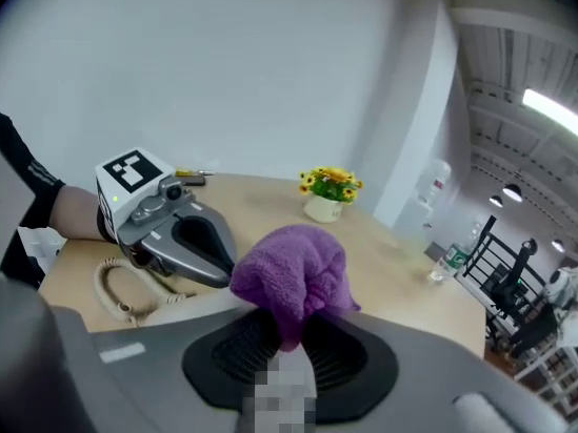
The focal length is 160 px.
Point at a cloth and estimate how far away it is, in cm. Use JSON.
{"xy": [292, 274], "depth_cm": 8.4}
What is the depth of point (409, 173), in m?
1.03
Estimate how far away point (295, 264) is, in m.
0.09
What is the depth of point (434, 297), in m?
0.32
